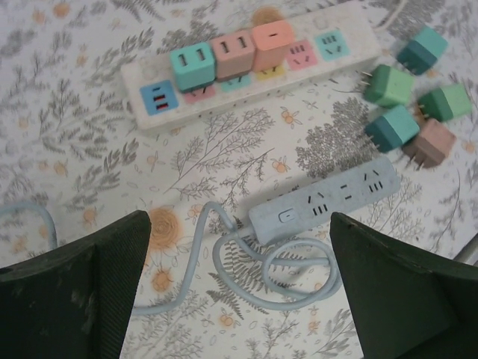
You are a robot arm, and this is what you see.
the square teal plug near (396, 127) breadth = 5.1 centimetres.
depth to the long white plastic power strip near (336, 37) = 34.6 centimetres.
